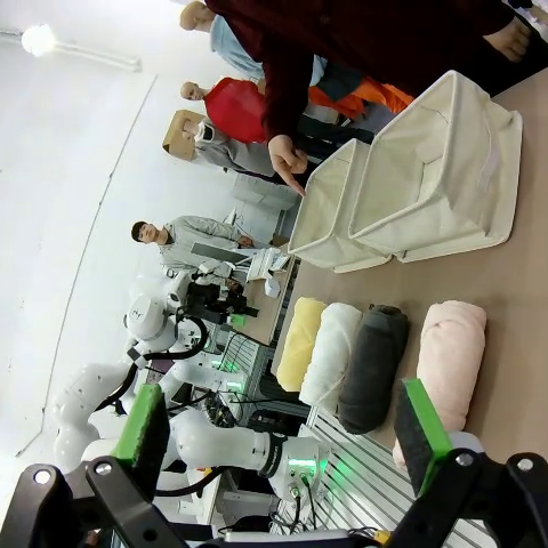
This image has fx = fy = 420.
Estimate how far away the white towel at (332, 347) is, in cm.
80.8
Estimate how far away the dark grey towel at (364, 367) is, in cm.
67.9
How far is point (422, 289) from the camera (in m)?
0.662
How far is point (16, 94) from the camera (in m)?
3.851
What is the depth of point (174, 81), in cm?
450.5
